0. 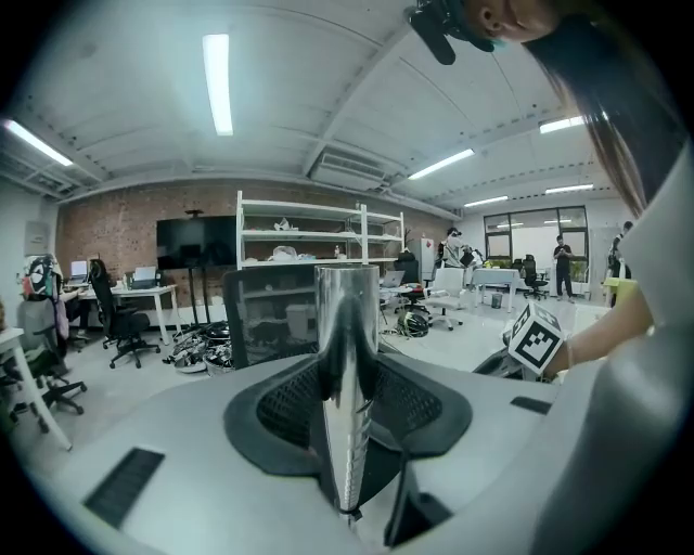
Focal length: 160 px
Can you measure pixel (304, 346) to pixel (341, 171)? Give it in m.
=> approx 3.16 metres
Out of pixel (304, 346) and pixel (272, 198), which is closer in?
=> pixel (304, 346)
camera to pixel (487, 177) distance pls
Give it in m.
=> Estimated at 2.97 metres.
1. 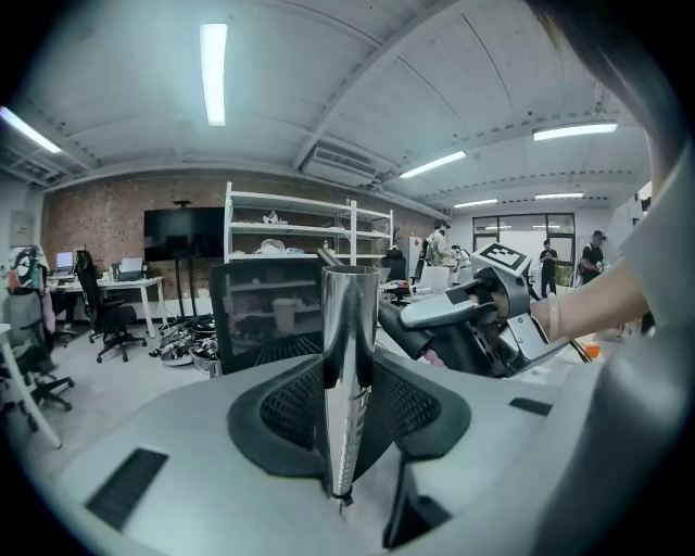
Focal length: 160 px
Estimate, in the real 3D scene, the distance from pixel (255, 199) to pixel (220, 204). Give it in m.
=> Somewhere around 0.82 metres.
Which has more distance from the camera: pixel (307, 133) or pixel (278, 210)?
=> pixel (278, 210)
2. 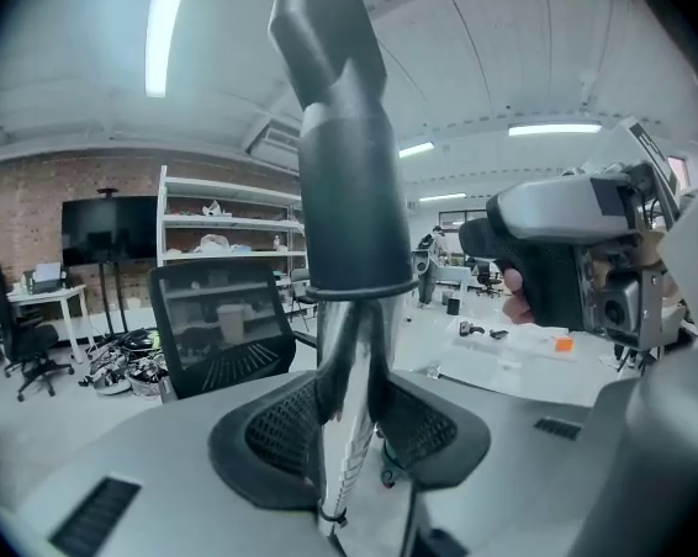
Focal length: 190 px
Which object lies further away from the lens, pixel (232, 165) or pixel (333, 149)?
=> It's pixel (232, 165).
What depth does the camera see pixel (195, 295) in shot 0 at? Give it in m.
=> Depth: 2.15 metres.
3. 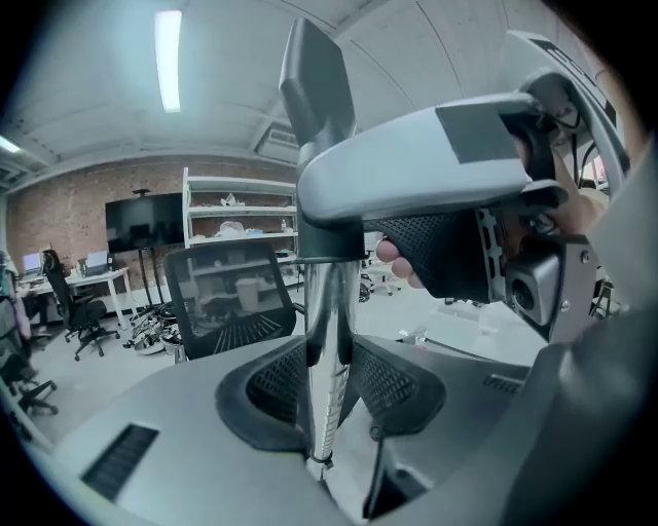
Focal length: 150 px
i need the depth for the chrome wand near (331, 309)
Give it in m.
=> 0.09 metres, roughly.
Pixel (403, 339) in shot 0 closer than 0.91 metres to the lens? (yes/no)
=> No.
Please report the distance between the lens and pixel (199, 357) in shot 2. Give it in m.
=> The camera is 0.48 metres from pixel (199, 357) in shot 2.
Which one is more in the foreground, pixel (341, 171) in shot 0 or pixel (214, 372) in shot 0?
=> That would be pixel (214, 372) in shot 0.
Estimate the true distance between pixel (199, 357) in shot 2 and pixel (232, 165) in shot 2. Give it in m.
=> Approximately 3.03 metres.
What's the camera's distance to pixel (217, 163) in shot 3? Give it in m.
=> Depth: 2.15 metres.
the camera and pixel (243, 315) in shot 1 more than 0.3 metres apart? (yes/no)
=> Yes.
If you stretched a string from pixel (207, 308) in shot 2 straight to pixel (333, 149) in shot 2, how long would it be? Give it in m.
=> About 0.68 metres apart.
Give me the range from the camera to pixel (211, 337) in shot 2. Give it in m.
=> About 0.53 metres from the camera.
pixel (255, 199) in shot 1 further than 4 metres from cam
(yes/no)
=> No.
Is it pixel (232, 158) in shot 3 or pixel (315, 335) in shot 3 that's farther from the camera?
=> The farther one is pixel (232, 158) in shot 3.
